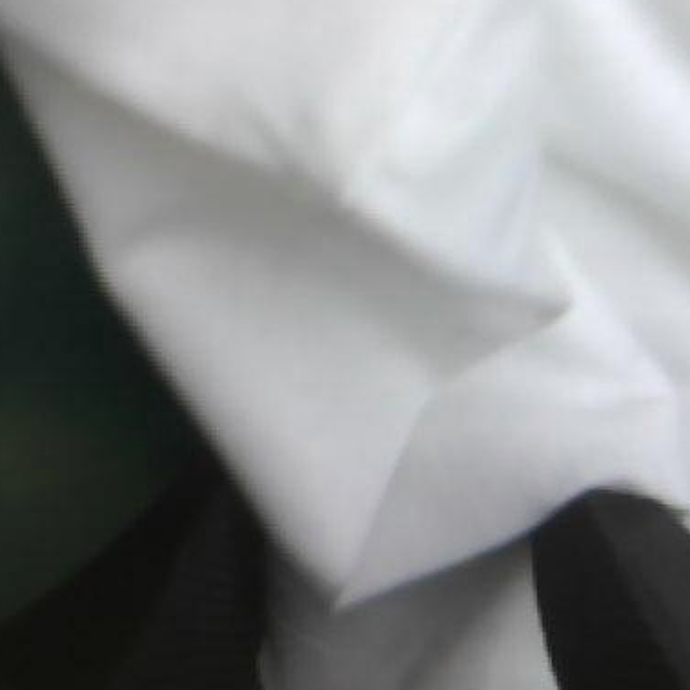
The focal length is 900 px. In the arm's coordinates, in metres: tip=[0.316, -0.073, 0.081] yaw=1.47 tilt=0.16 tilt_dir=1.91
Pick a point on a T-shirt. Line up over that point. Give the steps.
T-shirt: at (521, 184)
Going straight down, the gripper lands at: (414, 486)
Offset right in the image: about 0.015 m
Offset up in the image: about 0.041 m
Image right, in the arm's axes = (cos(yaw), sin(yaw)) = (cos(1.47), sin(1.47)) = (0.101, 0.995)
Image up, in the arm's axes = (-sin(yaw), cos(yaw)) = (-0.995, 0.101)
Move = offset right * image right + offset up * image up = 0.015 * (0.101, 0.995) + 0.041 * (-0.995, 0.101) = (-0.039, 0.019) m
Goal = tip + move = (0.316, -0.073) + (-0.039, 0.019) = (0.277, -0.054) m
Length of the move = sqrt((-0.039)^2 + 0.019^2) = 0.043 m
Lined up before the move (within 0.02 m)? 0.043 >= 0.02, so no
